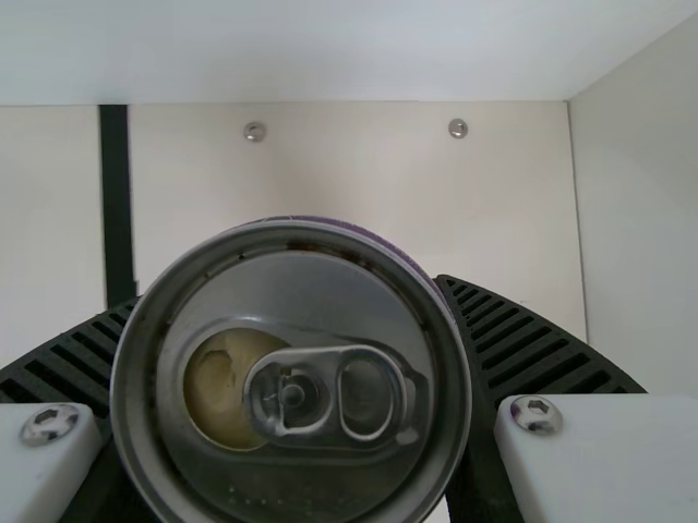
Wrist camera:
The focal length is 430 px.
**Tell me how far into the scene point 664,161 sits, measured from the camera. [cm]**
Roughly 23.5 cm from the viewpoint.

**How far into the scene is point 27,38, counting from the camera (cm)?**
Close to 20.1 cm.

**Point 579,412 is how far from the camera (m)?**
Close to 0.065 m.

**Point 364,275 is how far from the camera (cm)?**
That's 7.5 cm.

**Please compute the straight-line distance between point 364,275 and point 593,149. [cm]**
roughly 27.7 cm

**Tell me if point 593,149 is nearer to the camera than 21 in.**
Yes.

